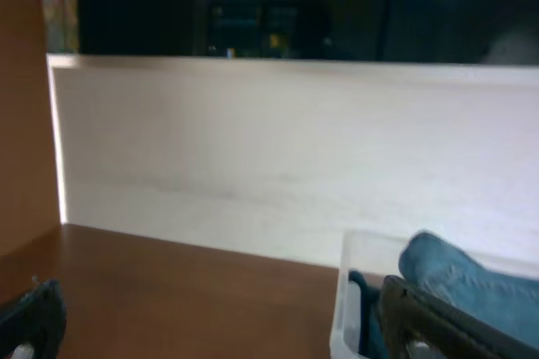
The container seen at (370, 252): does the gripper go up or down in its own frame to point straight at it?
down
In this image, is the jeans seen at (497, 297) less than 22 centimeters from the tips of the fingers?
no
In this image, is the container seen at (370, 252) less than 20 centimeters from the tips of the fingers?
no
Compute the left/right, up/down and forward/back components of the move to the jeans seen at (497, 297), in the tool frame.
27.5 centimeters right; 17.6 centimeters down; 16.9 centimeters forward
